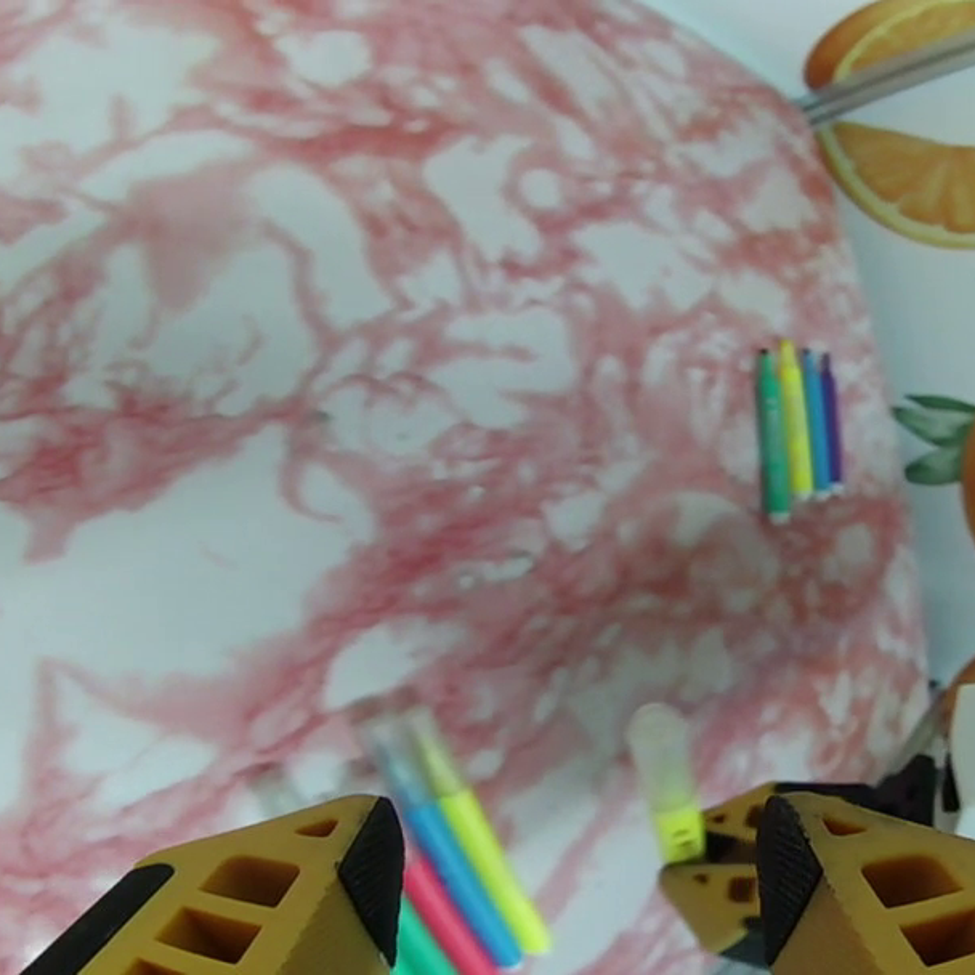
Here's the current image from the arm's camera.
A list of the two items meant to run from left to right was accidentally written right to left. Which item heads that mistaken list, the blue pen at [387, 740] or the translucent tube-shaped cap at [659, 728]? The translucent tube-shaped cap
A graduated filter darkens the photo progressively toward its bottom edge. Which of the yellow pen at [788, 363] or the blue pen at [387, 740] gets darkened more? The blue pen
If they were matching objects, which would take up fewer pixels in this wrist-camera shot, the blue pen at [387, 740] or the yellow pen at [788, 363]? The yellow pen
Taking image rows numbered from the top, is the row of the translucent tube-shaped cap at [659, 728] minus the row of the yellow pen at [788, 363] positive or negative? Positive
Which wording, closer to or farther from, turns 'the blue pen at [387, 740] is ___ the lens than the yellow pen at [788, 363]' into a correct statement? Closer to
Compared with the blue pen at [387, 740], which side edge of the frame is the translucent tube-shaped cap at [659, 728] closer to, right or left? Right
